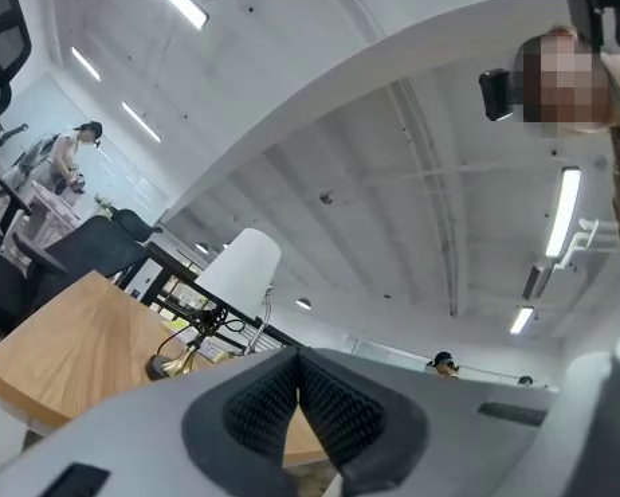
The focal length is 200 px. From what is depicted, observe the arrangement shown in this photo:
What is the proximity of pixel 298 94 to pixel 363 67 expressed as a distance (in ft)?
1.454

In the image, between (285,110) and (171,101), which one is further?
(171,101)

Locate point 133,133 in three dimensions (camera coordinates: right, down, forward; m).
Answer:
(-4.354, -2.937, 3.594)

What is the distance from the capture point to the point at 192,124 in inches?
143.01

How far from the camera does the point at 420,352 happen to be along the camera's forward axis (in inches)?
185.27

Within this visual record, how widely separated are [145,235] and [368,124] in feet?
8.750

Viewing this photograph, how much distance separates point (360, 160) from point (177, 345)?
3.070 metres

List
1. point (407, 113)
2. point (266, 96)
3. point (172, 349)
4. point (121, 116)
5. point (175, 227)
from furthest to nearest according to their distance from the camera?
1. point (175, 227)
2. point (121, 116)
3. point (266, 96)
4. point (407, 113)
5. point (172, 349)

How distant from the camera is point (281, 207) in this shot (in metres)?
4.699

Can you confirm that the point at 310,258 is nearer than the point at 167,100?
No

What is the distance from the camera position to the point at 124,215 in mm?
919

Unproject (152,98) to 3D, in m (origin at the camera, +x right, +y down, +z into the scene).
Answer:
(-3.632, -3.596, 3.306)

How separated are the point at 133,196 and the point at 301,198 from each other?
4203 mm

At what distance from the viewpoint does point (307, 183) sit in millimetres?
3748

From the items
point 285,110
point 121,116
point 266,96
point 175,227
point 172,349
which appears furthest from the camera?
point 175,227

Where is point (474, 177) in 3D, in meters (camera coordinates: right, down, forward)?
(2.028, -0.857, 2.082)

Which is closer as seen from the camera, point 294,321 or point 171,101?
point 171,101

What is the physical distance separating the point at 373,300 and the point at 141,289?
7670 mm

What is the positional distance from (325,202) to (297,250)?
305.5 centimetres

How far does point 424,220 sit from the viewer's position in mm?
3098

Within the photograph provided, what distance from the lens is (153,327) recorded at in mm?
565

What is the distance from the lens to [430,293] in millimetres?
4615

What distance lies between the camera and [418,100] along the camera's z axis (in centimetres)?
170.9
